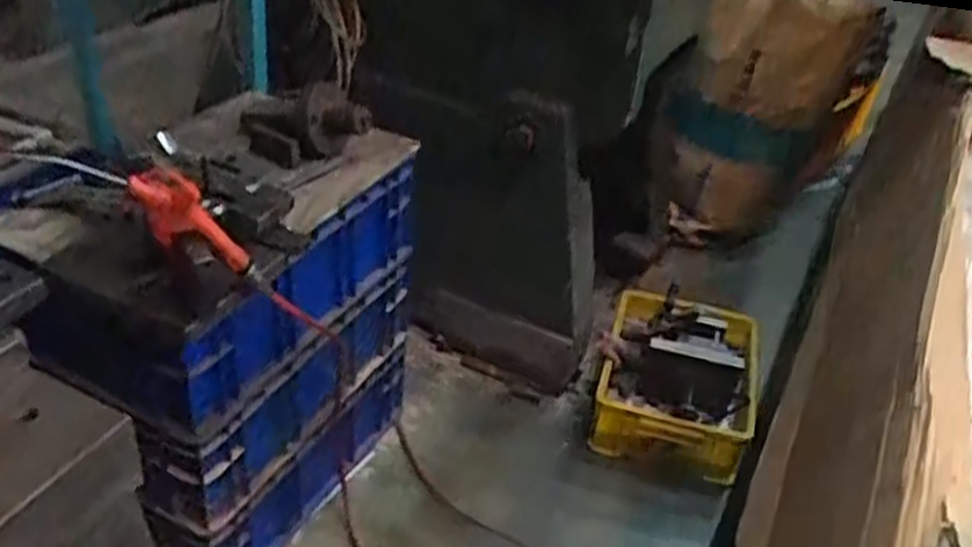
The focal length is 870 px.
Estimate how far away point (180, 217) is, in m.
0.826
